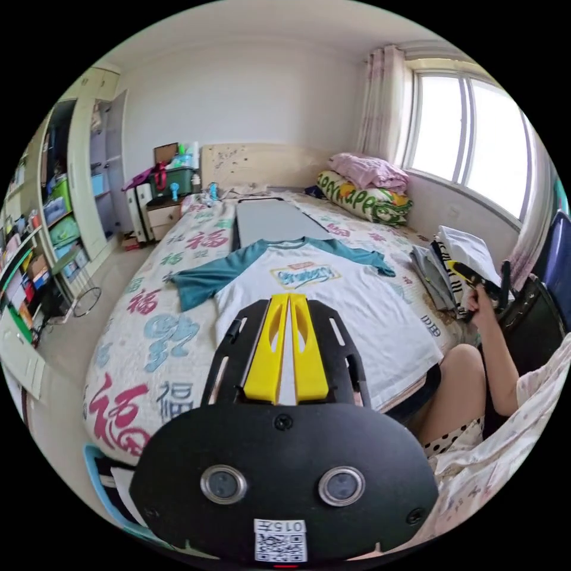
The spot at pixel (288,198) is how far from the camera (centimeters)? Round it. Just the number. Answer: 222
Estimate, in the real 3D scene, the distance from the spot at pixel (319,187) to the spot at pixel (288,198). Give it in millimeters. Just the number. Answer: 786
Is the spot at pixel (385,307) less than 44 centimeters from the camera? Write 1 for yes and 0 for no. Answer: 0
